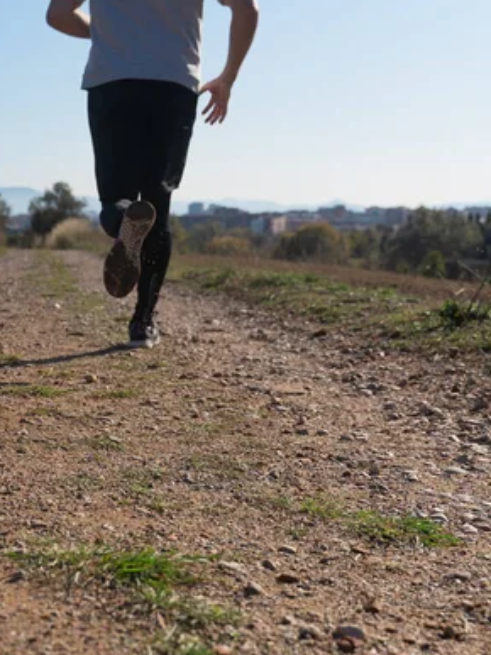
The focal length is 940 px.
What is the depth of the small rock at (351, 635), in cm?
147.5
